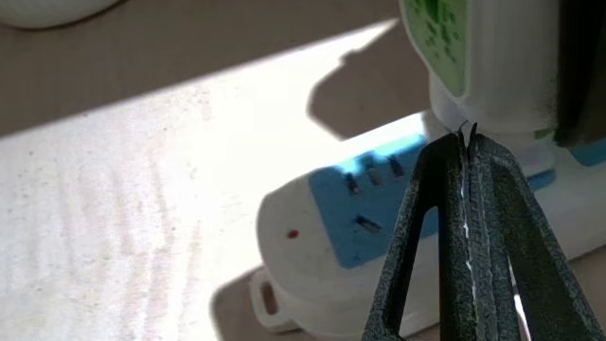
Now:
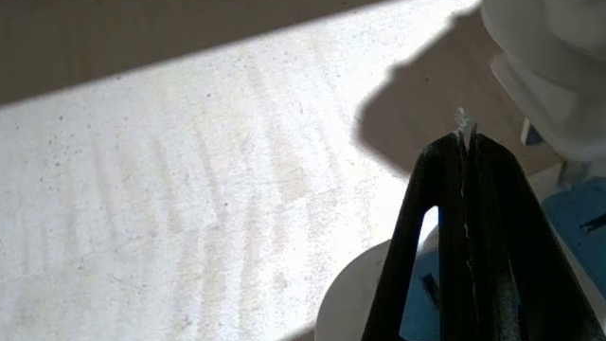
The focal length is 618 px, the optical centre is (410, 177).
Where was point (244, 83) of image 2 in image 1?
[198, 117]
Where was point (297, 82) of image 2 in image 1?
[245, 115]
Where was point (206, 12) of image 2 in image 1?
[168, 53]
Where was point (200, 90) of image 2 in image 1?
[157, 125]
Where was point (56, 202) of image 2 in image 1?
[21, 230]
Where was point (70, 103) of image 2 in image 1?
[40, 140]
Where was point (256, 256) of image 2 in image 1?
[196, 275]
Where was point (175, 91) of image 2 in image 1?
[135, 126]
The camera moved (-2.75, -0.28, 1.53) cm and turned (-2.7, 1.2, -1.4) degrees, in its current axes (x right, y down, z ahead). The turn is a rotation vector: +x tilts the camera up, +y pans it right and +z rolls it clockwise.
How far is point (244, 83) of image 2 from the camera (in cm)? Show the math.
Same point in image 1: (198, 117)
Lens distortion: small
With the camera's turn undone = (198, 117) rotated by (2.7, -1.2, 1.4) degrees = (184, 81)
Shift in x = 184 - 244 = -60 px
Pixels from centre = 184 - 410 = -226 px
Depth = (focal length * move right - pixels from centre * move ahead) / shift = (618 * (-2.75) - (-226) * 1.53) / (-60) = (-1699.5 - (-345.78)) / (-60) = -1353.72 / (-60) = 22.6 cm
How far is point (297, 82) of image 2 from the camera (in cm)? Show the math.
Same point in image 1: (245, 115)
Lens distortion: small
With the camera's turn undone = (245, 115) rotated by (2.7, -1.2, 1.4) degrees = (232, 81)
Shift in x = 232 - 297 = -65 px
Pixels from centre = 232 - 410 = -178 px
Depth = (focal length * move right - pixels from centre * move ahead) / shift = (618 * (-2.75) - (-178) * 1.53) / (-65) = (-1699.5 - (-272.34)) / (-65) = -1427.16 / (-65) = 22.0 cm
